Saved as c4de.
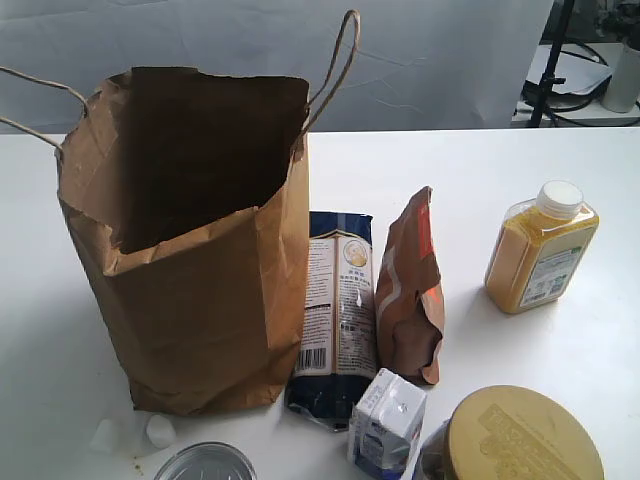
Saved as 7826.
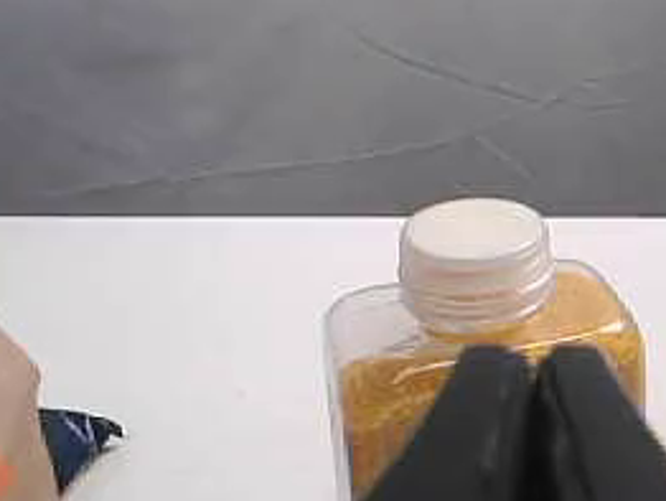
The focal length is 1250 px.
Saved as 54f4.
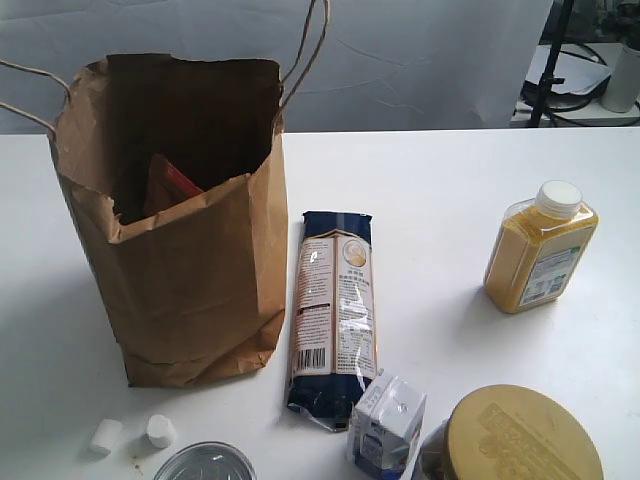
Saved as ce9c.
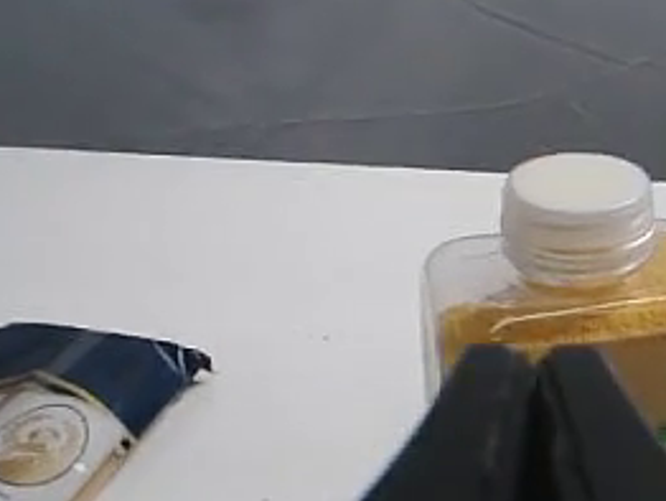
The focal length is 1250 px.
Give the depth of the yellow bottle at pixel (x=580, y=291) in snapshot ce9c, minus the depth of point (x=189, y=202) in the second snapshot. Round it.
-83 cm

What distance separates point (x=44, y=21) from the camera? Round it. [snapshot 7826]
110 cm

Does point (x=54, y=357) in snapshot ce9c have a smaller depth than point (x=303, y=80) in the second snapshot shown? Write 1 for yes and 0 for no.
1

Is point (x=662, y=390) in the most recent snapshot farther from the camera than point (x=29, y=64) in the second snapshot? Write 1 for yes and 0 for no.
0

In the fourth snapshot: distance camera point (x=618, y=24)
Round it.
102 cm

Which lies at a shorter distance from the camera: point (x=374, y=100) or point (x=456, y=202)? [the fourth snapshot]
Point (x=456, y=202)

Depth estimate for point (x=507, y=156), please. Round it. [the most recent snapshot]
110 cm

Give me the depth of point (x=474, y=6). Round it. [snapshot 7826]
103 cm

